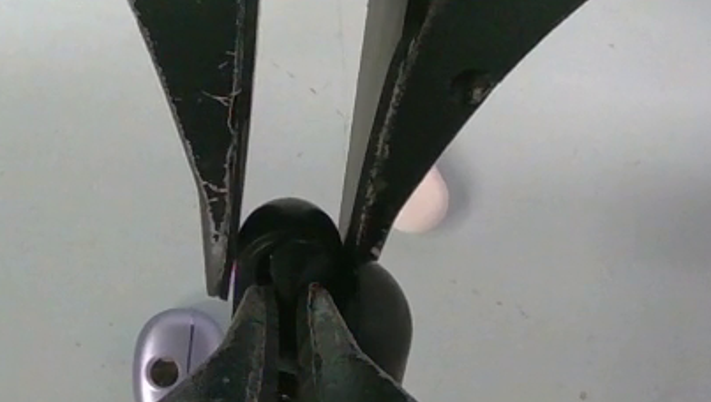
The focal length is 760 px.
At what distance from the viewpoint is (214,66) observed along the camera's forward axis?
12.6 centimetres

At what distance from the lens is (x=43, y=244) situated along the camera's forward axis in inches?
15.31

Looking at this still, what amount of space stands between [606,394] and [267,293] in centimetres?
36.3

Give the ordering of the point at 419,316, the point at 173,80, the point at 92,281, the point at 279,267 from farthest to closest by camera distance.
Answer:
the point at 419,316 → the point at 92,281 → the point at 279,267 → the point at 173,80

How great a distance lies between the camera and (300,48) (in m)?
0.442

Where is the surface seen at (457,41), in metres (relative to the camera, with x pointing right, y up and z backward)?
(0.015, 0.024, -0.119)

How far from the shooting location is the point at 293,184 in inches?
16.78

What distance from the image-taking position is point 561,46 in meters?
0.483

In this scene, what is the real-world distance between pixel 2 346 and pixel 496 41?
34.2cm

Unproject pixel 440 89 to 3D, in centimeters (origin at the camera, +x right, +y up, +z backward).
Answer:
(1.4, 1.9, -13.0)

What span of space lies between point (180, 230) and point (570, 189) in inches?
9.14

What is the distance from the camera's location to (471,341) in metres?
0.435

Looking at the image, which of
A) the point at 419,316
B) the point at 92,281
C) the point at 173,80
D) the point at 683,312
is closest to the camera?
the point at 173,80

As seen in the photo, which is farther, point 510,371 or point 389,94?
point 510,371

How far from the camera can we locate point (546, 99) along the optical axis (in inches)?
18.67

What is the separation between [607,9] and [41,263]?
0.375 m

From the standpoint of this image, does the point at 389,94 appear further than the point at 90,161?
No

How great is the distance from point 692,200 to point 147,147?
0.331m

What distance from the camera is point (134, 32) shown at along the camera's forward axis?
0.421 metres

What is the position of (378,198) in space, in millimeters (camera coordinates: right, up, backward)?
(4, 0, -153)

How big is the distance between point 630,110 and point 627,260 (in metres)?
0.094

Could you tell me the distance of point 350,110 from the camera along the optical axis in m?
0.442
